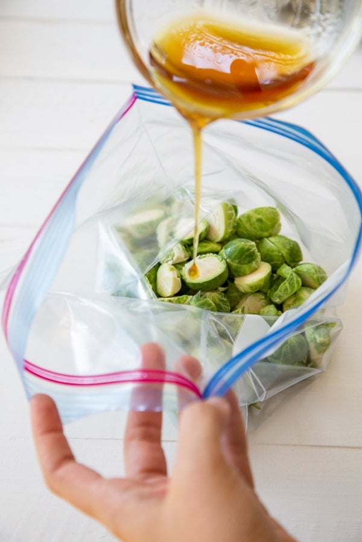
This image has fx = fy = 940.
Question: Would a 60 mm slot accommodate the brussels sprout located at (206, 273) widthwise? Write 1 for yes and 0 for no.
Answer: 1

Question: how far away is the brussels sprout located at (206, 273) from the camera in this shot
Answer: Maybe 0.67 m.

